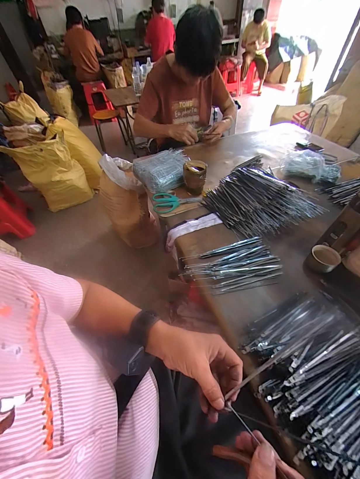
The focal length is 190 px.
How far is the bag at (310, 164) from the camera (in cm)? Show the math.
Edges: (282, 161), (340, 175)
Actual size ~ 24.4 cm
Size in the image = sqrt((340 - 282)**2 + (175 - 161)**2) = 60 px
Distance from the camera = focal length * actual size / size in the image = 190 * 24.4 / 60 = 77.3 cm
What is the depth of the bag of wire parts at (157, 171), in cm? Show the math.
Edges: (133, 160), (188, 159)
Actual size ~ 23.0 cm
Size in the image = sqrt((188 - 133)**2 + (160 - 159)**2) = 55 px
Distance from the camera = focal length * actual size / size in the image = 190 * 23.0 / 55 = 79.5 cm
